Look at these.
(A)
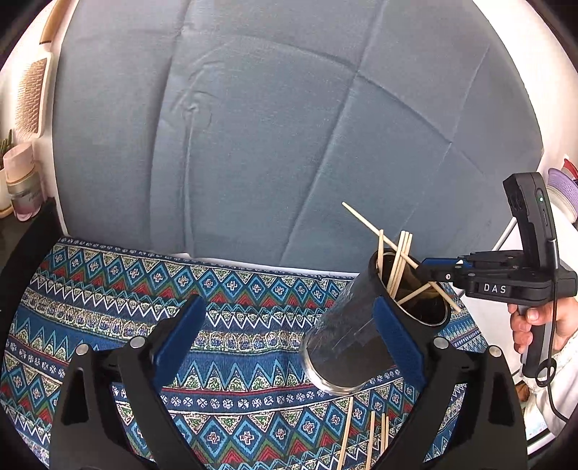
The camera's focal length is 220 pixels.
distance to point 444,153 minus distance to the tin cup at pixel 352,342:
9 cm
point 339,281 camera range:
40 cm
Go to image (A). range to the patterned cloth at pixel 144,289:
25 cm
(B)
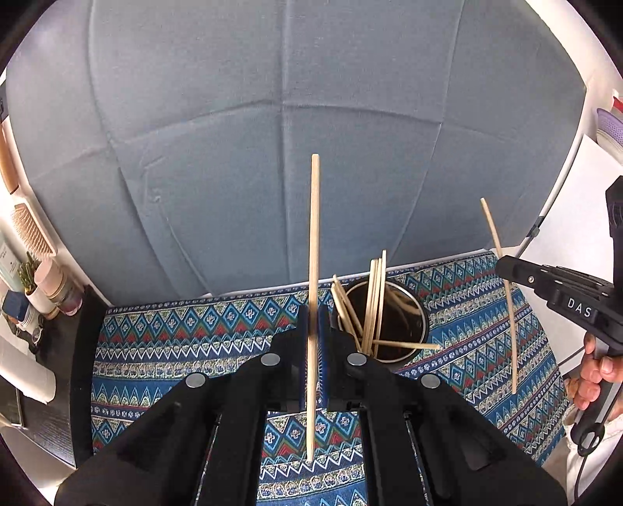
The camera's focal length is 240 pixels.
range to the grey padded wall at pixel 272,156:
26 cm
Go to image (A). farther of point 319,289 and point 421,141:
point 319,289
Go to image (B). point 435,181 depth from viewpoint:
33 cm
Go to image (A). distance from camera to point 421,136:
26 cm
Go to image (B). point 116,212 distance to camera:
25 cm
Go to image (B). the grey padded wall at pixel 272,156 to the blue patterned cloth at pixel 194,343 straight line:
32 cm
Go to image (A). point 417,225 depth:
38 cm
